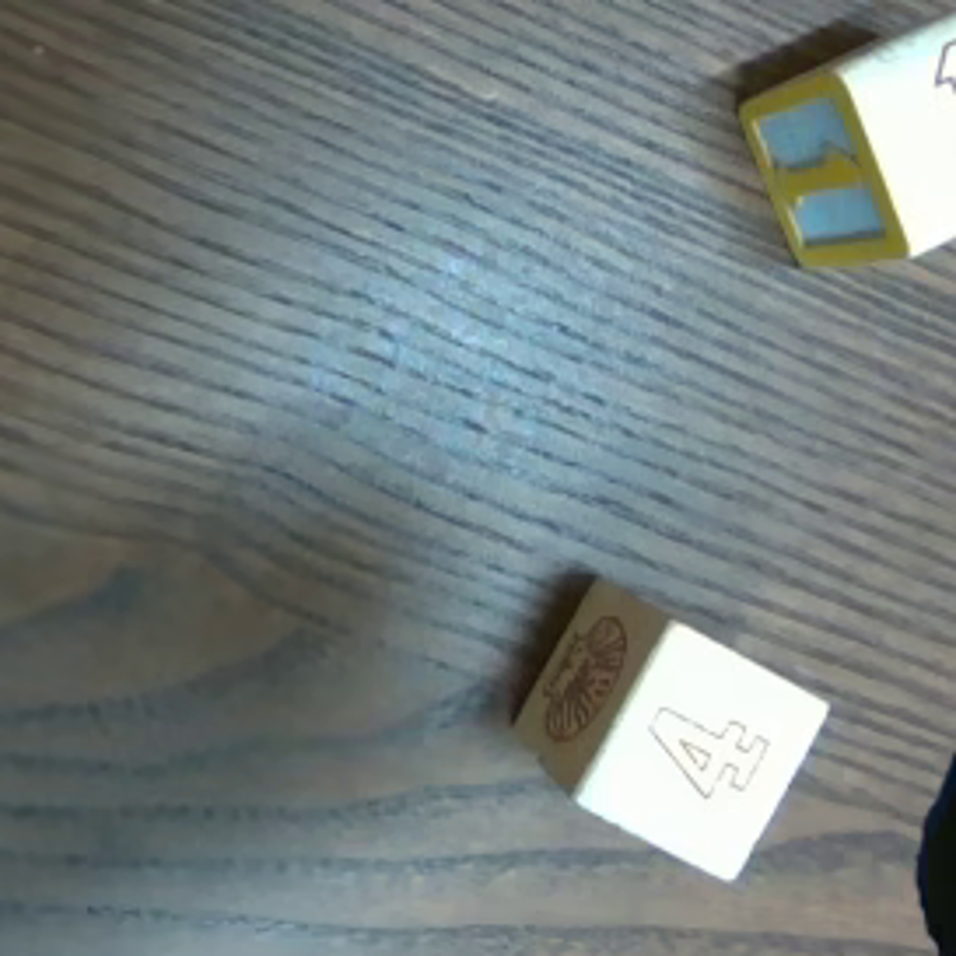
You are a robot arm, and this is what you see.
Question: Check whether the width of the pale block seen at [667, 726] is under 2 cm.
Answer: No

Question: From the camera, how far is the pale block seen at [667, 726] (centimetres)?
Answer: 16.2

